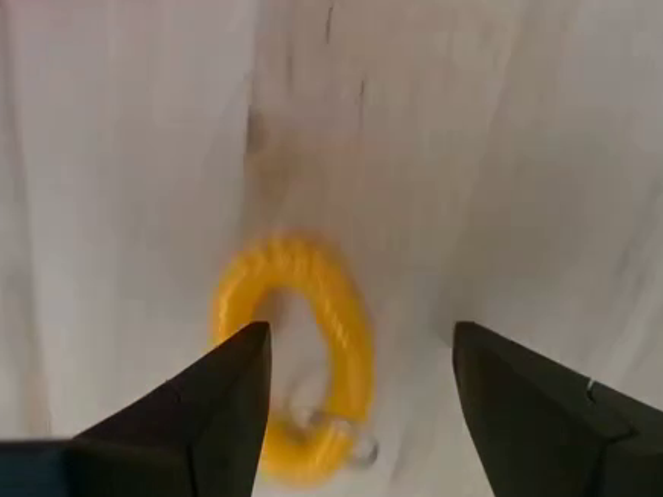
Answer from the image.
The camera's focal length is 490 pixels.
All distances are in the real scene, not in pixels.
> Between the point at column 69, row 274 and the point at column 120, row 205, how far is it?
approximately 22 mm
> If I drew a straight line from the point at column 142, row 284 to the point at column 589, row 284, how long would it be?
approximately 99 mm
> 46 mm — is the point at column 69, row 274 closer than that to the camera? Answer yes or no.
no
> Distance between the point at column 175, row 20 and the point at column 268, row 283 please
approximately 54 mm
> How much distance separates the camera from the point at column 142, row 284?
approximately 111 mm
